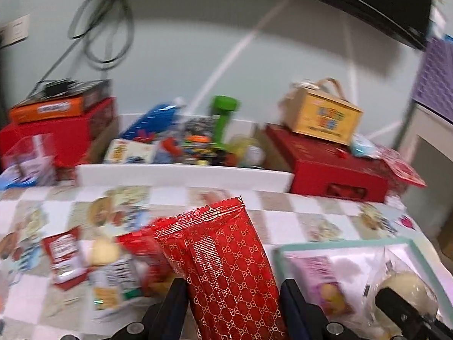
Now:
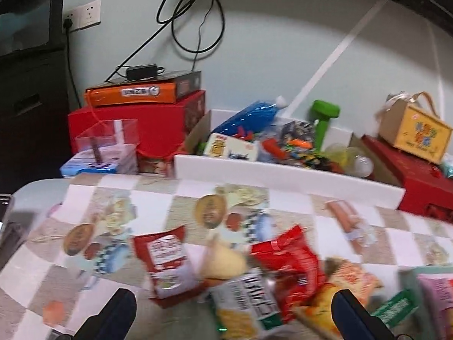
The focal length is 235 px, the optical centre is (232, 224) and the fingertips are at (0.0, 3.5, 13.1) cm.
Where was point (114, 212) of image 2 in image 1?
[32, 221]
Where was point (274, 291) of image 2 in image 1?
[139, 271]
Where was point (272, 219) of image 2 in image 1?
[150, 213]
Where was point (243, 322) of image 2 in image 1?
[111, 296]
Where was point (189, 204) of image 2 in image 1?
[86, 207]
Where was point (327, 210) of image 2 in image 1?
[201, 200]
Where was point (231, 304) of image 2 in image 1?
[104, 283]
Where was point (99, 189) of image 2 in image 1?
[21, 202]
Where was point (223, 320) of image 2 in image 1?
[98, 295]
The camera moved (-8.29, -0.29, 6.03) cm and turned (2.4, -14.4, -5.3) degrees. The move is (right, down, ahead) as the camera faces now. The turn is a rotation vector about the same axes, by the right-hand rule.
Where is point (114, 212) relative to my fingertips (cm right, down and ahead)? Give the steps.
In image 1: (32, 221)
Lens distortion: too large to triangulate
Depth by eye ≈ 27.7 cm
Right of the camera ≈ -15.3 cm
Down from the camera ≈ -1.6 cm
From the fingertips = (right, down, depth) − fingertips = (-15.3, -1.6, 27.7) − (0.0, 3.5, 13.1) = (-15.3, -5.1, 14.6) cm
If I closed now, would that point be between the fingertips? no
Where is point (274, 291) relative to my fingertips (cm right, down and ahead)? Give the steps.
In image 1: (139, 271)
Lens distortion: too large to triangulate
Depth by eye ≈ 20.0 cm
Right of the camera ≈ 3.8 cm
Down from the camera ≈ 5.9 cm
From the fingertips = (right, down, depth) − fingertips = (3.8, 5.9, 20.0) − (0.0, 3.5, 13.1) = (3.8, 2.4, 6.9) cm
If I closed now, would that point be between the fingertips? no
